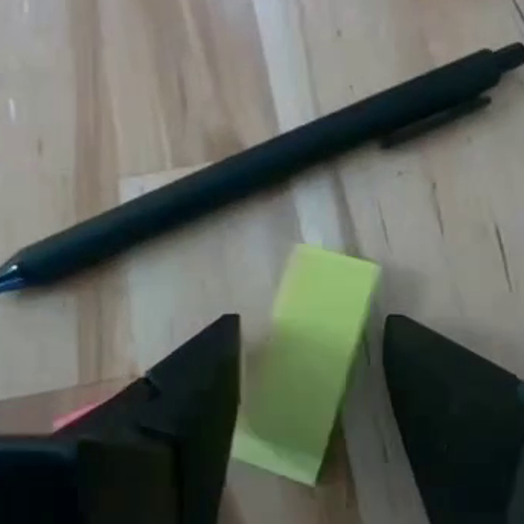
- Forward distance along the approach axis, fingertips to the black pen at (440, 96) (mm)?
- 31 mm in the pointing direction.
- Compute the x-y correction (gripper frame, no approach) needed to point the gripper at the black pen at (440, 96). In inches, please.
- You'd move 1.2 in to the right and 2.0 in up.
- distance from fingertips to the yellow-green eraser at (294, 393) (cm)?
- The gap is 1.7 cm.
